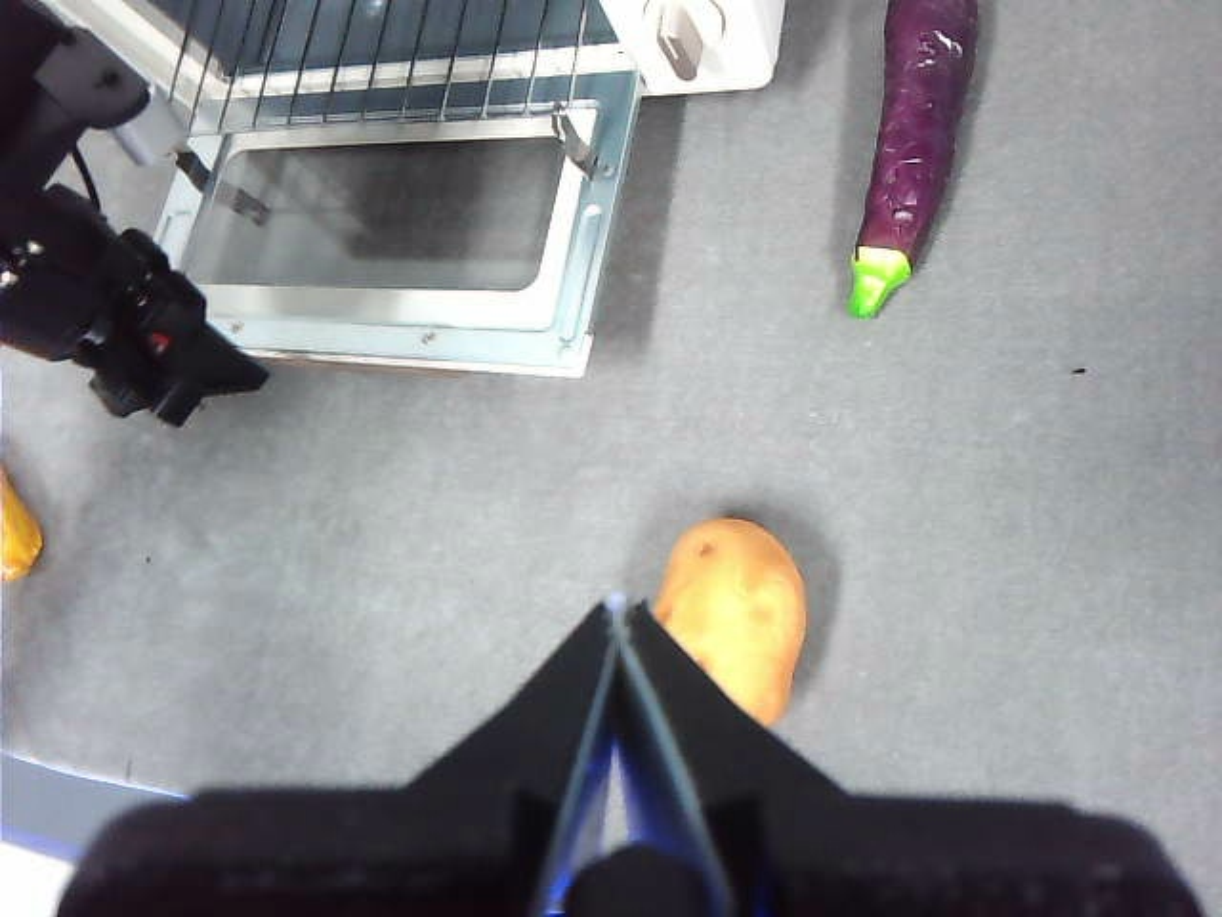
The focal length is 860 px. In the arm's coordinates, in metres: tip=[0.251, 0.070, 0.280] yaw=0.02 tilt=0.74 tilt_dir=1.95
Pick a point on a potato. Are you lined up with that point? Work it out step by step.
Potato: at (736, 612)
Going straight down, the gripper lands at: (807, 698)
Gap right in the picture ≈ -0.020 m
Gap up in the picture ≈ 0.031 m
Picture right, in the arm's axes = (cos(yaw), sin(yaw)) = (cos(0.02), sin(0.02)) = (1.000, 0.020)
Picture up, in the arm's axes = (-sin(yaw), cos(yaw)) = (-0.020, 1.000)
Move = gap right × picture right + gap up × picture up = -0.020 × (1.000, 0.020) + 0.031 × (-0.020, 1.000) = (-0.021, 0.031) m
Goal = tip + move = (0.251, 0.070) + (-0.021, 0.031) = (0.230, 0.101) m
Length of the move = √((-0.021)² + 0.031²) = 0.037 m
Lined up (within 0.02 m)? 0.037 ≥ 0.02, so no
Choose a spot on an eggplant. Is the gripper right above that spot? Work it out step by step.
Eggplant: at (913, 144)
Going straight down, the gripper lands at: (807, 698)
Gap right in the picture ≈ 0.065 m
Gap up in the picture ≈ 0.239 m
Picture right, in the arm's axes = (cos(yaw), sin(yaw)) = (cos(0.02), sin(0.02)) = (1.000, 0.020)
Picture up, in the arm's axes = (-sin(yaw), cos(yaw)) = (-0.020, 1.000)
Move = gap right × picture right + gap up × picture up = 0.065 × (1.000, 0.020) + 0.239 × (-0.020, 1.000) = (0.060, 0.240) m
Goal = tip + move = (0.251, 0.070) + (0.060, 0.240) = (0.311, 0.310) m
Length of the move = √(0.060² + 0.240²) = 0.247 m
Lined up (within 0.02 m)? 0.247 ≥ 0.02, so no
